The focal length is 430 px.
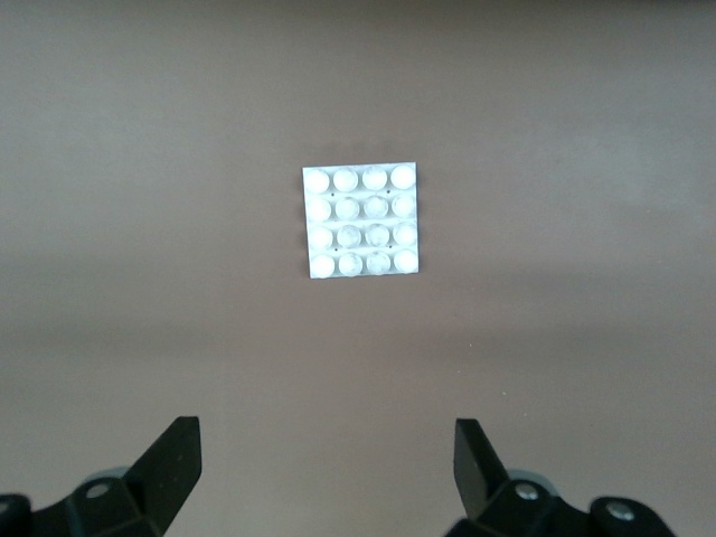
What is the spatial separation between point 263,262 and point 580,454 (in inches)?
18.56

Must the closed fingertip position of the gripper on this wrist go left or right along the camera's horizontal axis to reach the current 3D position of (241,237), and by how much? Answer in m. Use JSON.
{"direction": "left", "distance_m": 0.127}

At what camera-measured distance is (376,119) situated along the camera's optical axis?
18.96 inches

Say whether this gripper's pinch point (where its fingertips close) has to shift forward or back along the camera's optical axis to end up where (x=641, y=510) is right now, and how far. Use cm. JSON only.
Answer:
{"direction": "back", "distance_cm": 7.0}

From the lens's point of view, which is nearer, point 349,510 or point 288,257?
point 288,257

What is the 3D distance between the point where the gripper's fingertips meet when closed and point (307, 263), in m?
0.353

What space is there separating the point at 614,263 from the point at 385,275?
276 millimetres

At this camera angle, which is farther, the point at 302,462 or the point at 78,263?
the point at 302,462

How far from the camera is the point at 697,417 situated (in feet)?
1.807

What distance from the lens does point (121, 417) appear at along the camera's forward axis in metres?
0.531

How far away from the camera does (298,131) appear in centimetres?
48.1

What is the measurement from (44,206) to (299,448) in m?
0.414

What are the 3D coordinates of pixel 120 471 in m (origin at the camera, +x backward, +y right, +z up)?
(-0.519, -0.291, -0.244)

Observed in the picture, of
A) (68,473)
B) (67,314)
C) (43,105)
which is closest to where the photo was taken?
(43,105)

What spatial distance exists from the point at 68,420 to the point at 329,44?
21.43 inches

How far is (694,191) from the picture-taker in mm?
503

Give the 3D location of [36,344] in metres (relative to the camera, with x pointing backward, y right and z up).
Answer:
(-0.513, -0.389, -0.088)

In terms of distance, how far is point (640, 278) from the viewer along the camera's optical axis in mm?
519

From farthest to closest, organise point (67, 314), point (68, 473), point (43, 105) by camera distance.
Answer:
point (68, 473) → point (67, 314) → point (43, 105)

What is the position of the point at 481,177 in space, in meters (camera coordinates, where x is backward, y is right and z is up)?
(-0.495, 0.138, 0.107)

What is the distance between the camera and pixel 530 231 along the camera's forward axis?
506 millimetres

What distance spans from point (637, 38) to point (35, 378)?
80.2cm

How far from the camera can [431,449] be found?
1.802 ft

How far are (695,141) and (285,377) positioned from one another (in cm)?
55.3

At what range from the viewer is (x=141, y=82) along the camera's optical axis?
467mm

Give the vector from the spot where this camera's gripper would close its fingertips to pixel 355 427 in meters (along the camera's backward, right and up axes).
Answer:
(-0.378, 0.004, -0.138)

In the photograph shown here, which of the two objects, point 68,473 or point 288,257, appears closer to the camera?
point 288,257
